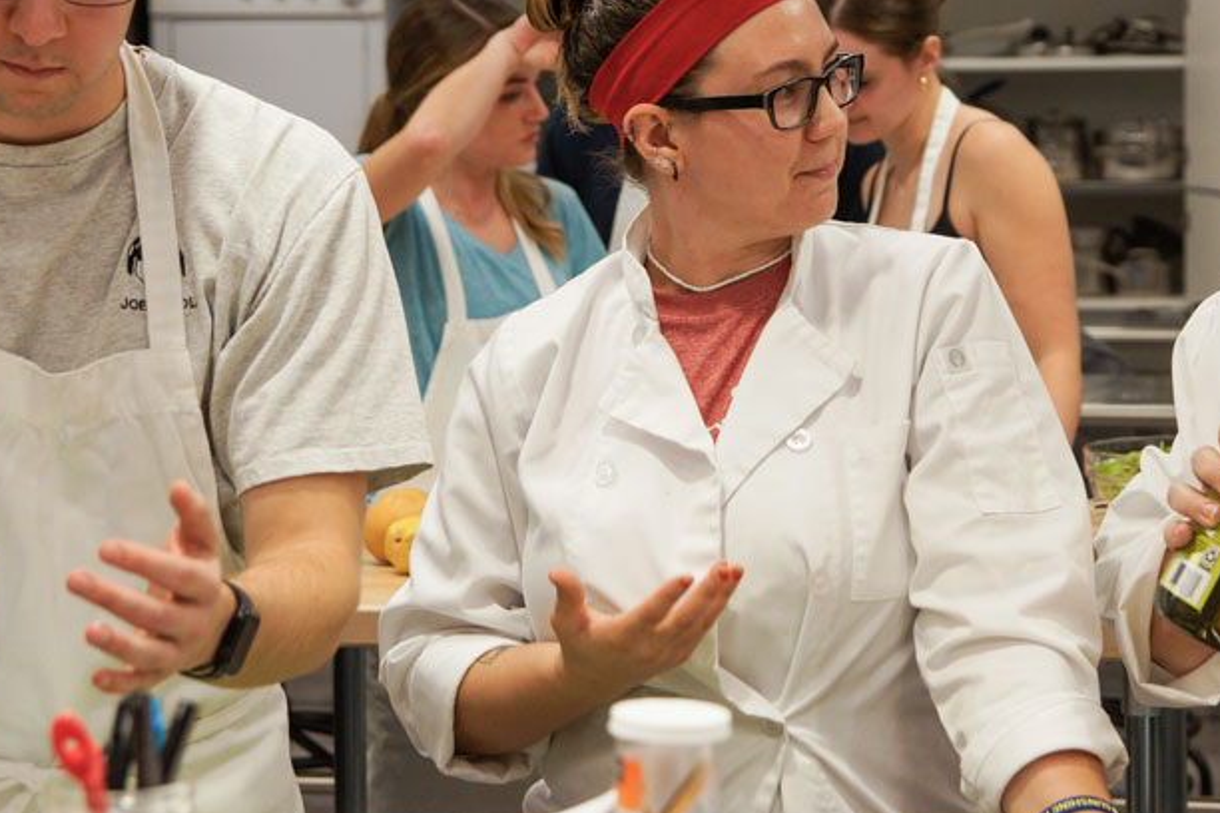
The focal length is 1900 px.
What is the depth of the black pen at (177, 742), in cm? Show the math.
Opposite edges: (190, 700), (162, 782)
Physical size parallel to the image plane: about 5.4 cm
Size in pixels = sqrt((190 - 162)^2 + (782 - 700)^2) = 87 px
Distance from the camera = focal length * physical size / size in pixels = 1900 * 5.4 / 87 = 117.9 cm
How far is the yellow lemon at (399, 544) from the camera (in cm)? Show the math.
Opposite edges: (412, 515), (399, 573)
Physical size parallel to the image plane: about 8.4 cm
Size in pixels = sqrt((412 - 399)^2 + (573 - 515)^2) = 59 px
Distance from the camera = focal length * physical size / size in pixels = 1900 * 8.4 / 59 = 270.5 cm
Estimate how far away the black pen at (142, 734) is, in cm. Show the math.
Opposite edges: (138, 692), (155, 786)
Physical size parallel to the image plane: about 5.9 cm
Size in pixels = sqrt((155 - 138)^2 + (786 - 692)^2) = 96 px
Distance from the camera = focal length * physical size / size in pixels = 1900 * 5.9 / 96 = 116.8 cm
